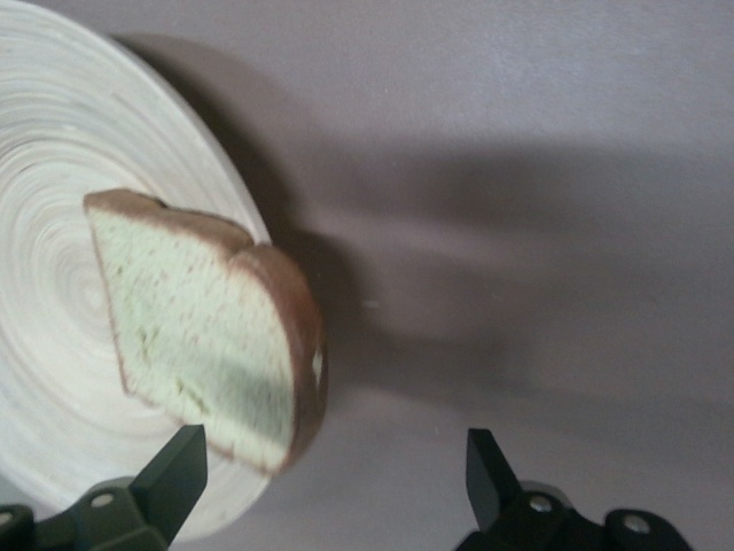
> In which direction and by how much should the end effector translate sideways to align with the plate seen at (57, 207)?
left: 16.8 cm
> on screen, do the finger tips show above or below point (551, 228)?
below
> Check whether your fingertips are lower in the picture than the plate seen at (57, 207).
yes
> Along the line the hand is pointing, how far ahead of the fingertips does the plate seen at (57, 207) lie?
roughly 10.3 cm
